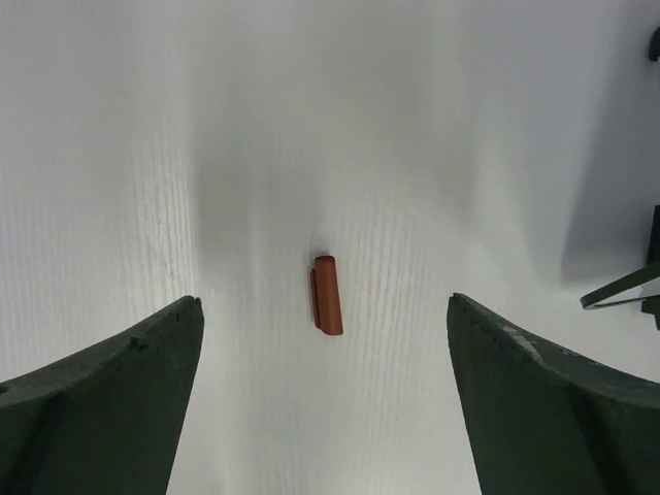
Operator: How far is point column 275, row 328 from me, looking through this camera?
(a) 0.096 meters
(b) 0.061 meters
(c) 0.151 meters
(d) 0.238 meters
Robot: d
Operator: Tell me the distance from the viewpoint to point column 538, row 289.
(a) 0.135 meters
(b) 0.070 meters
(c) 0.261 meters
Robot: c
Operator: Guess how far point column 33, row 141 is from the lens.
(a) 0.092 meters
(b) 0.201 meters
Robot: b
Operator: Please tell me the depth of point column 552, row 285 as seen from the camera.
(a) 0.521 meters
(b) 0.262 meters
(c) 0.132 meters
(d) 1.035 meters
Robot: b
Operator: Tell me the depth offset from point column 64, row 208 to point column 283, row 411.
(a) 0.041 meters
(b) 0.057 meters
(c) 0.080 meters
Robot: a
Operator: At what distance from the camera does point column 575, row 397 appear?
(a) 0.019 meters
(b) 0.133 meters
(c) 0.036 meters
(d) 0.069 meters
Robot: d
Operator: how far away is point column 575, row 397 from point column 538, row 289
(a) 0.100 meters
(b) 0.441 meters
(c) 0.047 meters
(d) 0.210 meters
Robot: d
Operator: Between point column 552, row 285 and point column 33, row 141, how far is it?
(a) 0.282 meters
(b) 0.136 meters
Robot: a
